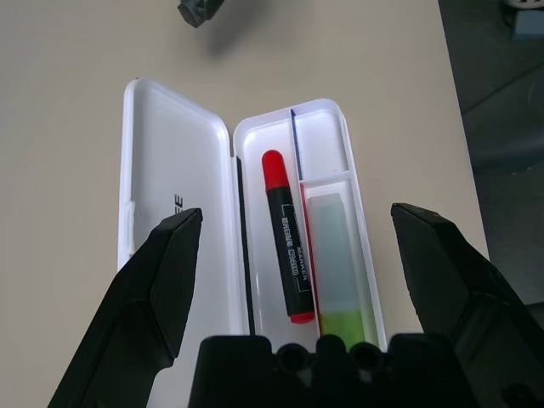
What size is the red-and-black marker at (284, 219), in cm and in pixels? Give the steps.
Actual size ≈ 12.4 cm
Edge pixels: (273, 151), (303, 323)
Size in the image = √((303 − 273)² + (323 − 151)²) = 175 px
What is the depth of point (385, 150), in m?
0.24
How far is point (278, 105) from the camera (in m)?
0.28
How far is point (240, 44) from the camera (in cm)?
30.4
